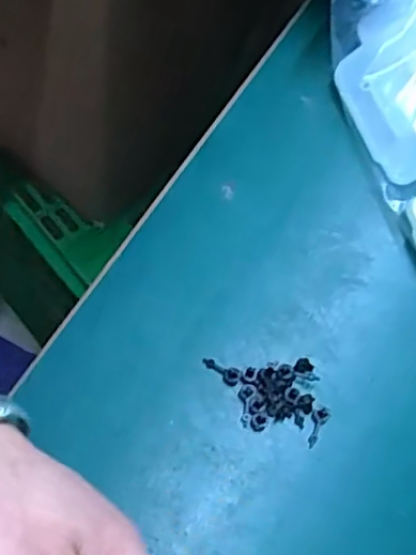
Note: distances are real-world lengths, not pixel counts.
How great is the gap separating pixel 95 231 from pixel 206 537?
1.632 feet

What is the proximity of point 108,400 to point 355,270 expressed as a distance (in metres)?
0.128

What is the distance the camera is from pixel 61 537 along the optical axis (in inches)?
6.75

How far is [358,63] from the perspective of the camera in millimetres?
356

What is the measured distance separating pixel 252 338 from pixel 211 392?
0.032m

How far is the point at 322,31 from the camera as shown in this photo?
0.368m

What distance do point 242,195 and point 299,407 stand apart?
4.25 inches

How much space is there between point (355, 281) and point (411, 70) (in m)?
0.100

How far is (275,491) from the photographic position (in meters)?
0.263

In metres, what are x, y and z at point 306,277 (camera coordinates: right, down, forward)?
(0.044, 0.002, 0.312)

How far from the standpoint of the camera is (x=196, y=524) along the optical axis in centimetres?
25.3

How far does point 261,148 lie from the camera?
13.41 inches

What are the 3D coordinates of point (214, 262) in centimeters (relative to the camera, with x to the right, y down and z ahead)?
(0.2, -0.5, 31.6)

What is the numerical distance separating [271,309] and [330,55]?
135 mm

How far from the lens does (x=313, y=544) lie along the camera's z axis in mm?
253

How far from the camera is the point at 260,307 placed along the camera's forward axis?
0.305 metres

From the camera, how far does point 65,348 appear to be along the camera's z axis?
0.931 feet

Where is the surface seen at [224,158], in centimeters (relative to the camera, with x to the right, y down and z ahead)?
(0.6, -5.3, 33.5)
